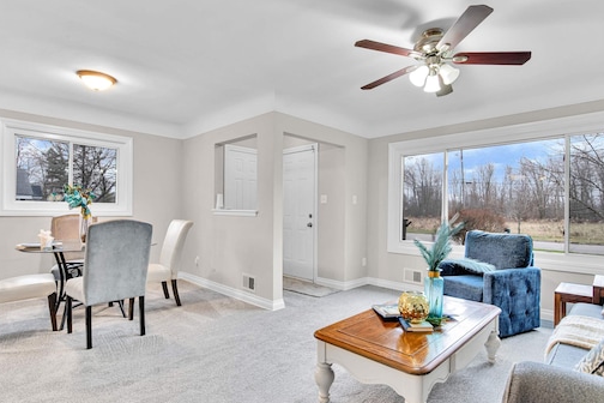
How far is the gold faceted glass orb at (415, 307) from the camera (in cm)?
185.4
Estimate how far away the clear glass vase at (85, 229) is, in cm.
328.1
